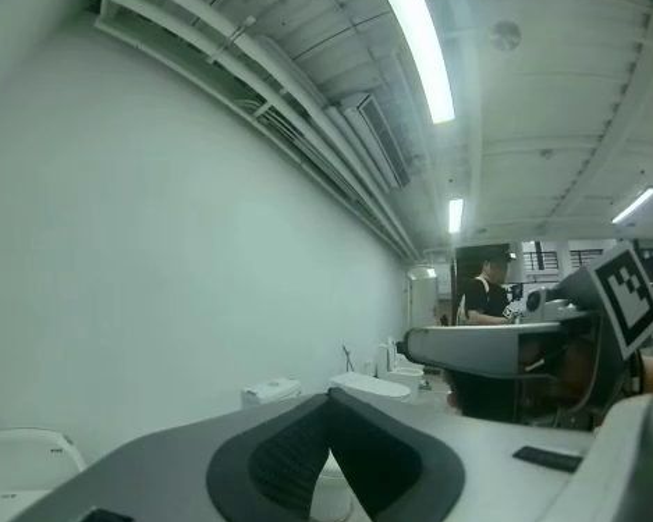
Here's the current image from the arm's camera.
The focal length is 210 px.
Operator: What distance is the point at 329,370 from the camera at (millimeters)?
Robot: It's 1869 mm away.
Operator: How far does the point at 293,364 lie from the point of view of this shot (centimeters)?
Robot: About 147.9 cm from the camera.
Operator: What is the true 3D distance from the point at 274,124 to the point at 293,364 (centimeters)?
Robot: They're about 186.1 cm apart.
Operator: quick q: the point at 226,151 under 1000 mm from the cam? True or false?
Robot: false
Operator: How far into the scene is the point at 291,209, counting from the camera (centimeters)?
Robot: 173.1 cm.
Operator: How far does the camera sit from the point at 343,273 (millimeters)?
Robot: It's roughly 2327 mm from the lens.
